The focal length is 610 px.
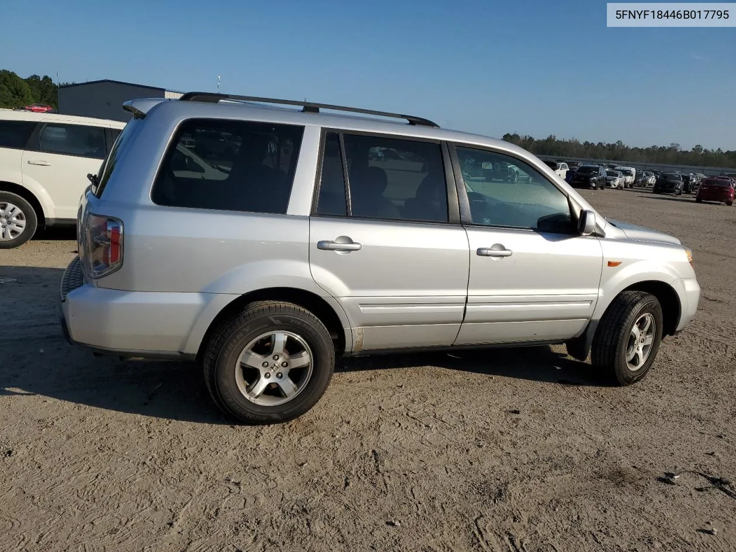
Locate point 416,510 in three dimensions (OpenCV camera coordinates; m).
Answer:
(0.24, 1.15, 2.98)

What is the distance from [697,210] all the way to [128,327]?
1189 inches

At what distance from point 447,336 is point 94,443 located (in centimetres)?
229

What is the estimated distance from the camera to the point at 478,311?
4.21 metres

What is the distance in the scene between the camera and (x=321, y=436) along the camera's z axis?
3.70m

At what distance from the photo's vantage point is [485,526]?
2.90 meters

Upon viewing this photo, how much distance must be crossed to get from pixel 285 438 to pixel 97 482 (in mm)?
1045

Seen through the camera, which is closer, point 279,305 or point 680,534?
point 680,534

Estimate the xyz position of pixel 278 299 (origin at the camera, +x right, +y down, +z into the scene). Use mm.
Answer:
(-548, 144, 3751)

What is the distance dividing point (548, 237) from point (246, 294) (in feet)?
7.21

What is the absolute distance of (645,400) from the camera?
461 centimetres

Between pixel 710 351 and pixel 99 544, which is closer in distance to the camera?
pixel 99 544

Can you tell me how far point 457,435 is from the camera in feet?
12.5

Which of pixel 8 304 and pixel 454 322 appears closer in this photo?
pixel 454 322

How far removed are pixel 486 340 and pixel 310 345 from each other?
54.4 inches

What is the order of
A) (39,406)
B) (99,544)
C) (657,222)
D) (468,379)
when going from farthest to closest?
(657,222) → (468,379) → (39,406) → (99,544)

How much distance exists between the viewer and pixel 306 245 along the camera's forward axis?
3.62 meters

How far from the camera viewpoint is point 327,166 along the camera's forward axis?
3819 mm

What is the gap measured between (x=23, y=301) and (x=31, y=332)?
37.9 inches

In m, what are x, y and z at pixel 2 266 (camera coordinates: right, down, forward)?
(-4.23, -0.11, 7.05)

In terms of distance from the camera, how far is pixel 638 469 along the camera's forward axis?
3.53 meters

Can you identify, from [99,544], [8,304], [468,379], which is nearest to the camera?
[99,544]

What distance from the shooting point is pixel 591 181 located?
42064 millimetres
